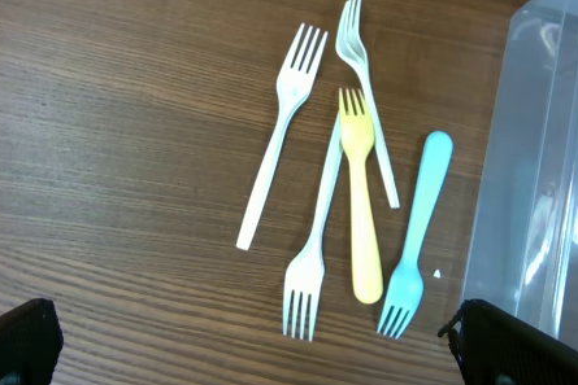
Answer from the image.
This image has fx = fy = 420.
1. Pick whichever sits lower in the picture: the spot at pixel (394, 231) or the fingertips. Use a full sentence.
The fingertips are lower in the picture.
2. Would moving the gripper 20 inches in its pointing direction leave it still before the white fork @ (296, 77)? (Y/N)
N.
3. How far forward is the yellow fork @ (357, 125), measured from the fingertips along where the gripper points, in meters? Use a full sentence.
The approach depth from the fingertips to the yellow fork @ (357, 125) is about 0.226 meters.
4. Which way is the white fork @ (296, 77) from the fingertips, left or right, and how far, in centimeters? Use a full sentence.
The left-right offset of the white fork @ (296, 77) with respect to the end effector is 2.7 centimeters to the right.
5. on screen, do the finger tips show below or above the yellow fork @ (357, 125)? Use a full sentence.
The finger tips appear below the yellow fork @ (357, 125) in the shot.
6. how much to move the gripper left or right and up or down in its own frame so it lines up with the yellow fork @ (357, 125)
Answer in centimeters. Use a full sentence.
Aligning the claw with the yellow fork @ (357, 125) in gripper coordinates takes 7.2 centimeters to the right and 3.6 centimeters down.
